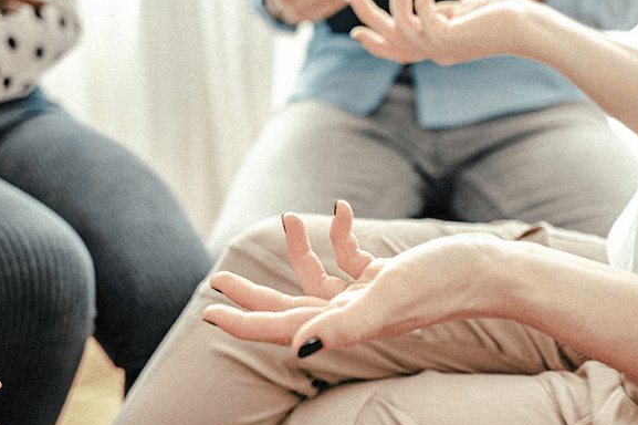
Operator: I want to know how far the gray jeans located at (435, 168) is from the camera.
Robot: 125.0 centimetres.
